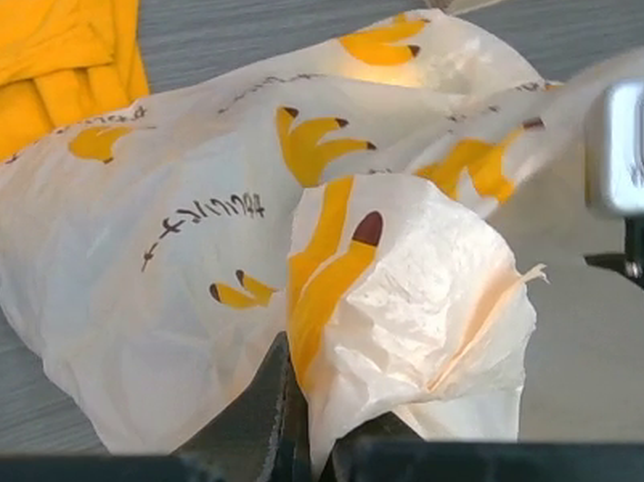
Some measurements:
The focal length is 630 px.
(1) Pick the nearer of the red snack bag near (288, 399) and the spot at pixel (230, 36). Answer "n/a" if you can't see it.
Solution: n/a
